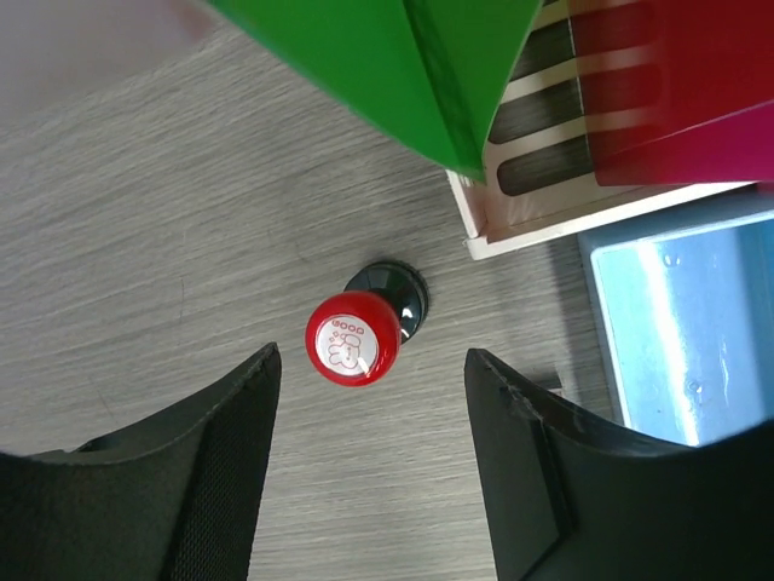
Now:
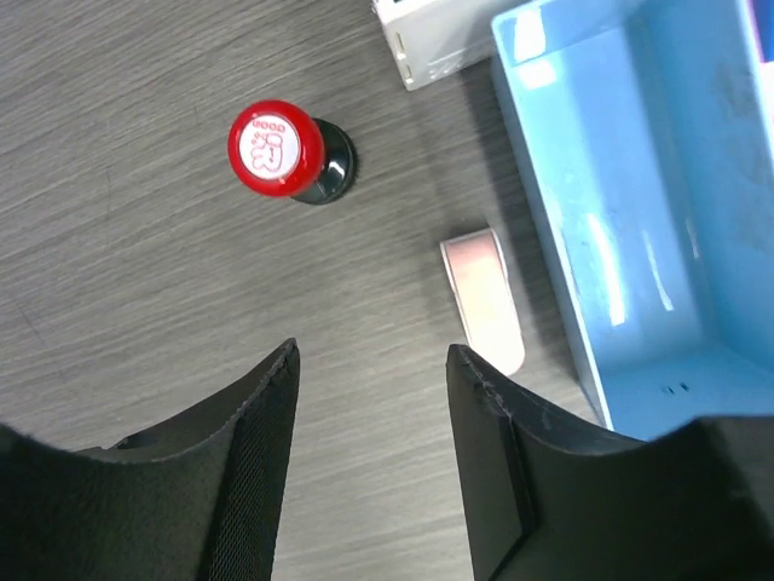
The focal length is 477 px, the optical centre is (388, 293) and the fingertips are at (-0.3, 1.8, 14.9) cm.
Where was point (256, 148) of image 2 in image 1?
[334, 345]
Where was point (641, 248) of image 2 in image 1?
[723, 424]
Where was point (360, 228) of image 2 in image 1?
[426, 364]
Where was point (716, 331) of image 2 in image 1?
out of view
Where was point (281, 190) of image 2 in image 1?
[355, 384]
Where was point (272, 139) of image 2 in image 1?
[351, 340]
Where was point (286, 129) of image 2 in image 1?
[365, 332]
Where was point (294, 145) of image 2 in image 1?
[372, 349]
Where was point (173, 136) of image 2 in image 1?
[246, 254]
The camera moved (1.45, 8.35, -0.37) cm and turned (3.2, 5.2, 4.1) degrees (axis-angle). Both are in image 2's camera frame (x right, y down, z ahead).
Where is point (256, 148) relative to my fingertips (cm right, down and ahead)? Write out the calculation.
In image 1: (334, 345)
Lens distortion: small
Corrected for the turn = (334, 345) rotated by (-3.2, -5.2, -4.1) degrees = (294, 378)
Parallax in y = 378 - 148 = 230 px
Pixels from centre = 378 - 293 = 85 px
Depth = (focal length × move down - pixels from centre × move ahead) / parallax = (477 × 8.35 - 85 × (-0.37)) / 230 = (3982.95 - (-31.45)) / 230 = 4014.4 / 230 = 17.5 cm
Right of the camera = (x - centre x) × depth / focal length = (256 - 388) × 17.5 / 477 = -4.8 cm
Down from the camera = (y - centre y) × depth / focal length = (148 - 293) × 17.5 / 477 = -5.3 cm
From the fingertips = (right, down, depth) - fingertips = (-4.8, -5.3, 17.5) - (-0.3, 1.8, 14.9) = (-4.5, -7.1, 2.6) cm
Between the fingers? no
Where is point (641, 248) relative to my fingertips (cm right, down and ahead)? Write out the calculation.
In image 1: (723, 424)
Lens distortion: small
Corrected for the turn = (723, 424) rotated by (-3.2, -5.2, -4.1) degrees = (675, 423)
Parallax in y = 423 - 248 = 175 px
Pixels from centre = 423 - 293 = 130 px
Depth = (focal length × move down - pixels from centre × move ahead) / parallax = (477 × 8.35 - 130 × (-0.37)) / 175 = (3982.95 - (-48.1)) / 175 = 4031.05 / 175 = 23.0 cm
Right of the camera ≈ 12.4 cm
Down from the camera ≈ -2.2 cm
From the fingertips = (right, down, depth) - fingertips = (12.4, -2.2, 23.0) - (-0.3, 1.8, 14.9) = (12.7, -4.0, 8.1) cm
Between the fingers? no
